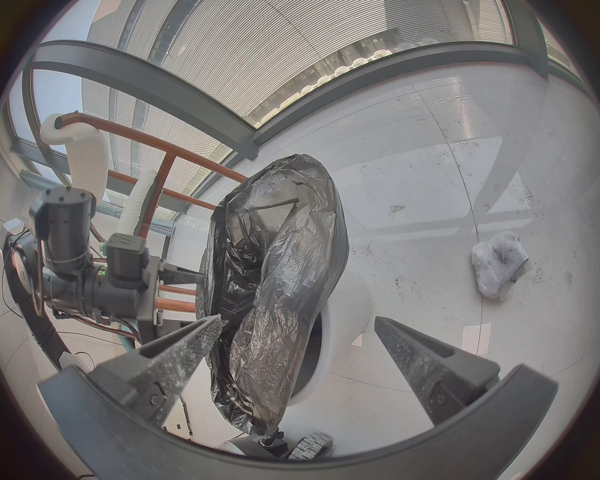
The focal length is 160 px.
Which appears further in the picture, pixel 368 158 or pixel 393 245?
pixel 368 158

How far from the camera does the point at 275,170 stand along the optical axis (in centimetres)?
16.6

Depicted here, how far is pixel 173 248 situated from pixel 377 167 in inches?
96.34

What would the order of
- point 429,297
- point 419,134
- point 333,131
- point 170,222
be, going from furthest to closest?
point 170,222, point 333,131, point 419,134, point 429,297

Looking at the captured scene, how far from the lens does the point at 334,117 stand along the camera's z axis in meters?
0.513

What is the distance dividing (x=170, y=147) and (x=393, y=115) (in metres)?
0.638

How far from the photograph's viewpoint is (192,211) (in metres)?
1.564

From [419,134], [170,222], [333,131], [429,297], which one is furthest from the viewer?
[170,222]

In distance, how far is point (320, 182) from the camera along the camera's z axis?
0.412 ft

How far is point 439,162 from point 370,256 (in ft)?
0.909

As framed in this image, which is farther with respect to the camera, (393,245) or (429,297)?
(393,245)

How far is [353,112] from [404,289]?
0.580 meters

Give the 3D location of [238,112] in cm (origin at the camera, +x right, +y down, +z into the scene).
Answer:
(-32.5, -68.7, 69.5)

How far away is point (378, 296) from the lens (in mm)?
313

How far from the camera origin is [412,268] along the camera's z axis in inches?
11.09

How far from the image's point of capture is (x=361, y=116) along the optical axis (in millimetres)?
437

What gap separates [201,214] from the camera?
1.337m

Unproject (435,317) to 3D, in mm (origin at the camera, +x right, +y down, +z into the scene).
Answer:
(257, 143, 231)

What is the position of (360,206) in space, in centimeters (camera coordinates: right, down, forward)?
(15.3, -8.8, 38.7)

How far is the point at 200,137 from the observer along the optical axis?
0.826 metres

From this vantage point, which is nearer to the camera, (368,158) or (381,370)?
(381,370)

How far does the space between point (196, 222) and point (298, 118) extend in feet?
4.313

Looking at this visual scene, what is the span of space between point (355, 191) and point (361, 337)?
35.6cm
